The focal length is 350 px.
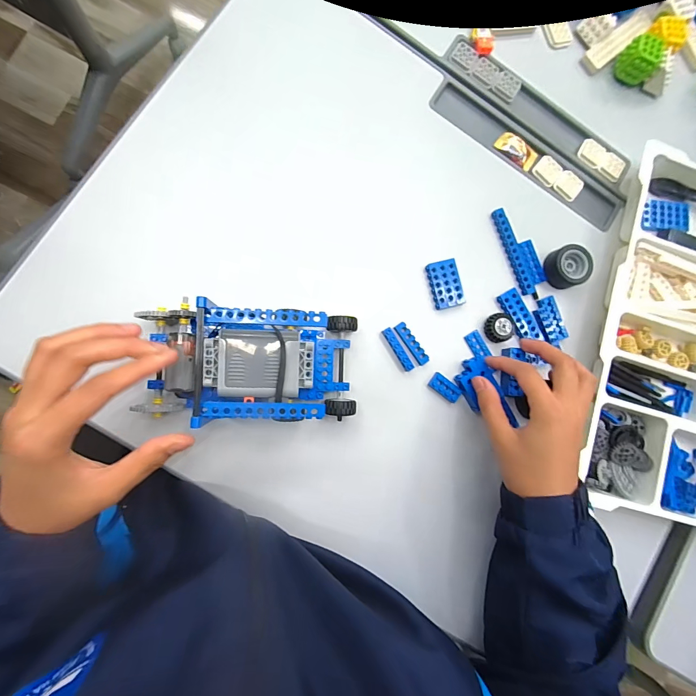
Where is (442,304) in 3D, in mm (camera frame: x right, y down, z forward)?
(96, -44, 354)

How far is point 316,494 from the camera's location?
0.335 meters

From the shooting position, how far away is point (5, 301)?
0.306m

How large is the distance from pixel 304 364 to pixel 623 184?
0.416 metres

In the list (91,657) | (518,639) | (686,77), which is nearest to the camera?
(91,657)

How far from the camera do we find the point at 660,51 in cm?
37.4

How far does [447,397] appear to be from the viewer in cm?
35.0

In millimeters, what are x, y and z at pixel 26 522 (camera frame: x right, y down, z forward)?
(-192, 104, 208)

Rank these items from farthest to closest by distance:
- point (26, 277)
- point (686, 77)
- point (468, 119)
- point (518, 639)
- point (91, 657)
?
1. point (686, 77)
2. point (468, 119)
3. point (26, 277)
4. point (518, 639)
5. point (91, 657)

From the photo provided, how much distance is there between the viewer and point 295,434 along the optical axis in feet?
1.117

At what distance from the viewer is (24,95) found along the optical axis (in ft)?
2.983

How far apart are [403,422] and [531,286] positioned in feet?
0.646

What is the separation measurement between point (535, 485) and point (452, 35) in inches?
17.96

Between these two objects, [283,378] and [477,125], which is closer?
[283,378]

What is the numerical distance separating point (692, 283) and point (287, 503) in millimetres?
490

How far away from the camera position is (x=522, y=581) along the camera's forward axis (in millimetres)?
273

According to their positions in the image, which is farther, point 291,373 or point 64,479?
point 291,373

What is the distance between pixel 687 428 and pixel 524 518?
228mm

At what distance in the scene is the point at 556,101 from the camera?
0.389m

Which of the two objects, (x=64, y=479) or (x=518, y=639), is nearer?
(x=64, y=479)

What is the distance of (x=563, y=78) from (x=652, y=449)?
16.20 inches

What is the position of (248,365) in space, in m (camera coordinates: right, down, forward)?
(-0.080, 0.014, 0.278)

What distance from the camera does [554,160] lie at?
0.382 meters
